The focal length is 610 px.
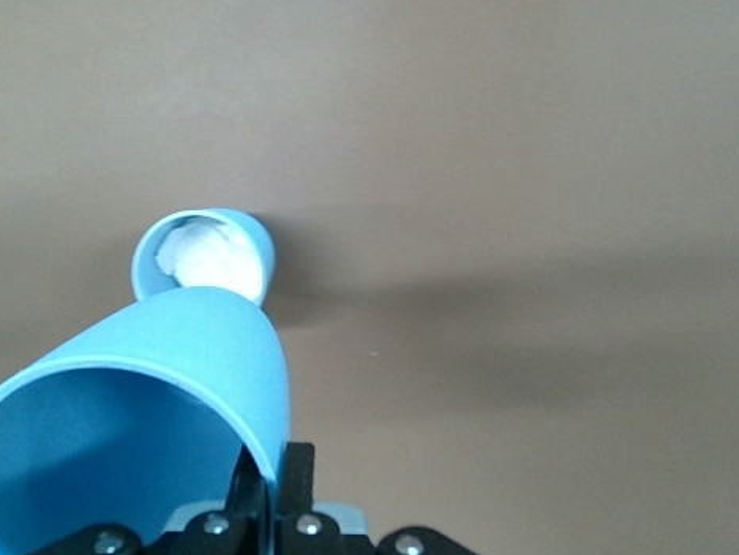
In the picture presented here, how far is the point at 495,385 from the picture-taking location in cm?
47.6

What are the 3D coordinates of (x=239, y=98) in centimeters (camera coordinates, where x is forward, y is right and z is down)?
(43.2, -9.5, -12.9)

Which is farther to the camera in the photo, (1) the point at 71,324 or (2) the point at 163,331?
(1) the point at 71,324

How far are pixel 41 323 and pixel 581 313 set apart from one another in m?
0.417

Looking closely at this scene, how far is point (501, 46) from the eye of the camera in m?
0.426

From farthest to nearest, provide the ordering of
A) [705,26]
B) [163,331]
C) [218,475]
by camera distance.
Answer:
[705,26] → [218,475] → [163,331]

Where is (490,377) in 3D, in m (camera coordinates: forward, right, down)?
(0.475, 0.091, 0.075)

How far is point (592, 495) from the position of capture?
0.494 metres

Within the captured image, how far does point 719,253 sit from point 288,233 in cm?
31.1

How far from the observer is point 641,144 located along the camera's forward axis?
440 millimetres

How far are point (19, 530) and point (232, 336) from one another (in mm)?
72

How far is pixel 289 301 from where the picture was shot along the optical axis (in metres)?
0.463

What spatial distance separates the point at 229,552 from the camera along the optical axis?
4.29 inches

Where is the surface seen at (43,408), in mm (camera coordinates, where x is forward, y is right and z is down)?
(166, -92, 37)

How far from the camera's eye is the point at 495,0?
420mm

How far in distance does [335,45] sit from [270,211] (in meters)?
0.127

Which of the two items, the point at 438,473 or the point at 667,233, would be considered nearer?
the point at 667,233

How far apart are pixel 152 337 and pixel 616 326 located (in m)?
0.397

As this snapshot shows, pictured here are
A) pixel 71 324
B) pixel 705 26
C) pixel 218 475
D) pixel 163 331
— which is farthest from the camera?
pixel 71 324

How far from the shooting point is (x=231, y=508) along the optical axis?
0.125 metres

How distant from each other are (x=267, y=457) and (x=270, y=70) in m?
0.351

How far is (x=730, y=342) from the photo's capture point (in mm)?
468

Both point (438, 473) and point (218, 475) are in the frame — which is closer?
point (218, 475)
